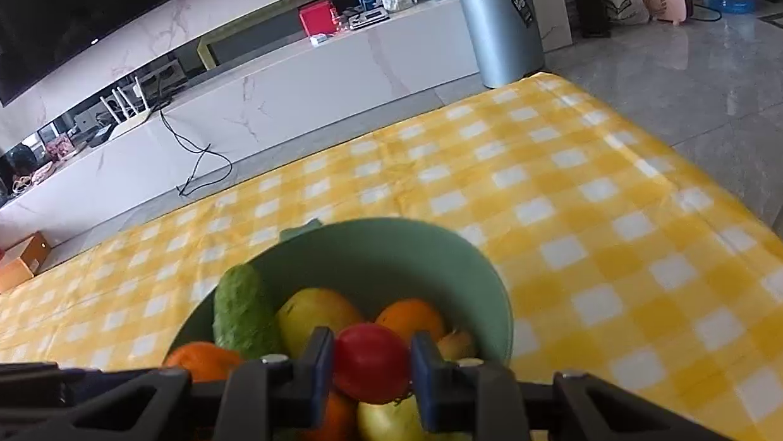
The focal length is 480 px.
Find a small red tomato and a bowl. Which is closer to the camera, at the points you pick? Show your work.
Small red tomato: at (371, 354), depth ≈ 14.0 cm
Bowl: at (378, 262), depth ≈ 30.5 cm
Comparison: 14.0 < 30.5
Closer to the camera: small red tomato
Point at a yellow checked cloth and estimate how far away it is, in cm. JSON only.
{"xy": [638, 277], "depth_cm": 28.5}
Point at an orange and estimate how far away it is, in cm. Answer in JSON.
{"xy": [406, 317], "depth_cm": 27.9}
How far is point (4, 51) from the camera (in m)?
1.502
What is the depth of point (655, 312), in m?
0.259
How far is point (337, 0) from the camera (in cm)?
177.1
